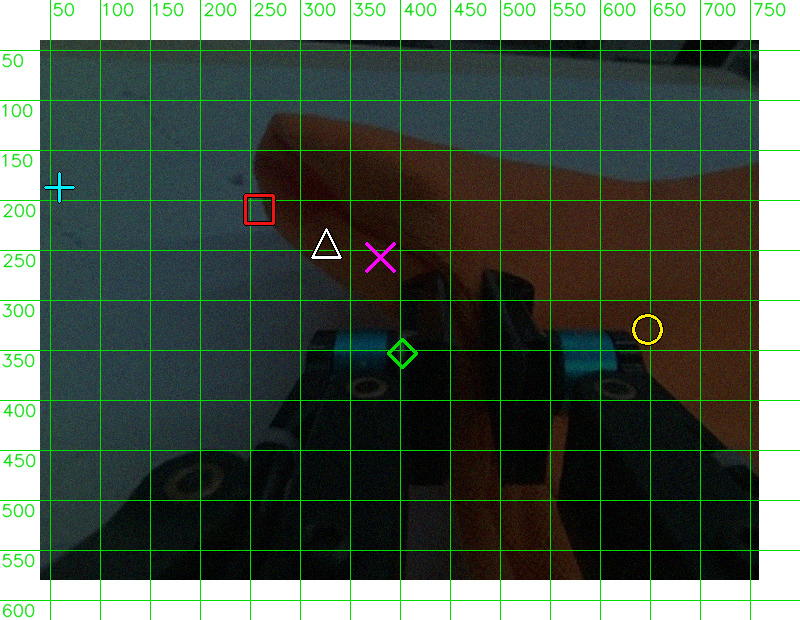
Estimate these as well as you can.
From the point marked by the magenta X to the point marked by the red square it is 80 mm.
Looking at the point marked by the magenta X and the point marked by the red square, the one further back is the point marked by the red square.
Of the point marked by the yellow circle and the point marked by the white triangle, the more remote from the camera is the point marked by the yellow circle.
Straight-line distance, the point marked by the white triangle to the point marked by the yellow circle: 124 mm.
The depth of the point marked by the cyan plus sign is 165 mm.
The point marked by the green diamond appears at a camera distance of 84 mm.
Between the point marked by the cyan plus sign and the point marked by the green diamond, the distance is 147 mm.
